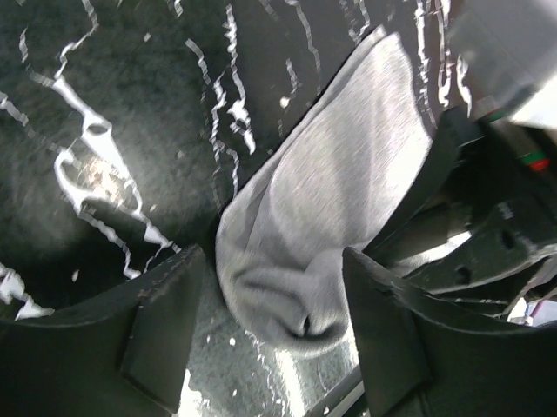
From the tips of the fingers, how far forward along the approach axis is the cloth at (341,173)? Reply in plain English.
Roughly 82 mm ahead of the tips.
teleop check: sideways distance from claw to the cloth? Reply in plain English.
Probably 42 mm to the right.
